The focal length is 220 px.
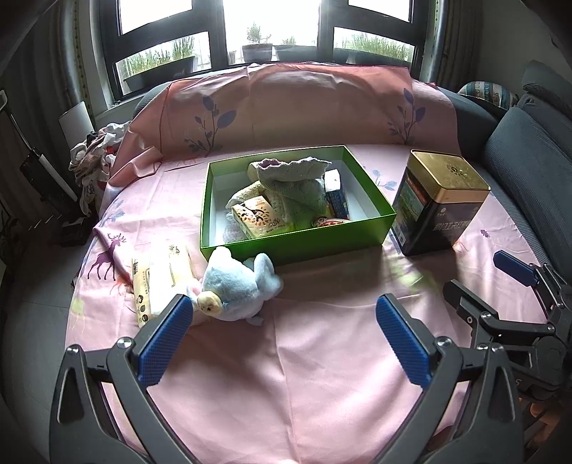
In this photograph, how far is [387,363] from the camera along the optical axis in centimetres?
21.2

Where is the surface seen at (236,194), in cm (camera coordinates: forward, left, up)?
(34.7, 8.1, 6.4)

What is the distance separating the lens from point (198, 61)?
85.6cm

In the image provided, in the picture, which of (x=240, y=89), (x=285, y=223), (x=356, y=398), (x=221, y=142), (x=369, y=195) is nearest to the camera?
(x=356, y=398)

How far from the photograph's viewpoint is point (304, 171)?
0.303 metres

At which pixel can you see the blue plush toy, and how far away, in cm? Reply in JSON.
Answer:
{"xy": [235, 285], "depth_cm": 19.9}

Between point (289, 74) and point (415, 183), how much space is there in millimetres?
474

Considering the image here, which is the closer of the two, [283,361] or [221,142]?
[283,361]

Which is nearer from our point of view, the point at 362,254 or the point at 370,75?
the point at 362,254

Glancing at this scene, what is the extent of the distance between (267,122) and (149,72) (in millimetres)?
987

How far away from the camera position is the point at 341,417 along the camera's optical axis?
173 millimetres

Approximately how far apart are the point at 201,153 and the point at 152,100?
0.234 meters

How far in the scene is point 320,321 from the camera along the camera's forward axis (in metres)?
0.258

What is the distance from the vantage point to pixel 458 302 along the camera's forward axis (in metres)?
0.114

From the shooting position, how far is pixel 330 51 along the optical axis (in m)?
0.874

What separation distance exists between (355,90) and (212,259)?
59.1 centimetres

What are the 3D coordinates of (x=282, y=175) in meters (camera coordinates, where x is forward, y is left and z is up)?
(0.287, 0.006, 0.078)

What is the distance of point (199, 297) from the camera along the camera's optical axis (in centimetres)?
19.4

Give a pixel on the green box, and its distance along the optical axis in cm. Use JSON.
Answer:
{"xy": [297, 247], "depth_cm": 28.8}
